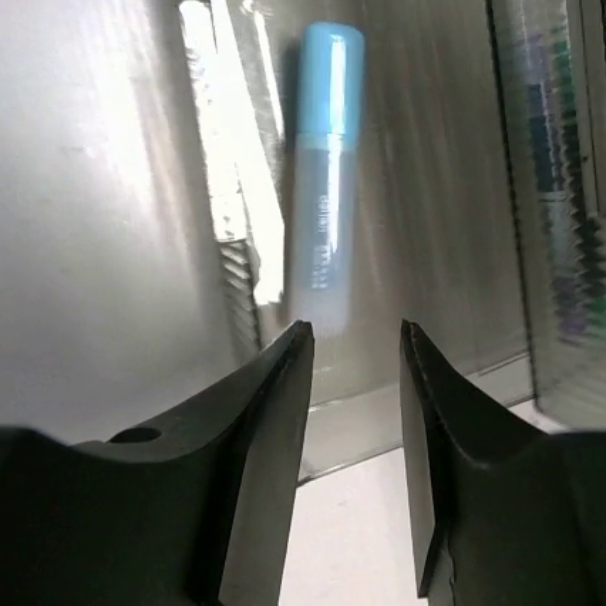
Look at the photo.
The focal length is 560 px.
true width of the blue marker located at (332, 54) ... 23 mm
the blue marker located at (332, 54) tip-to-tip length ... 122 mm
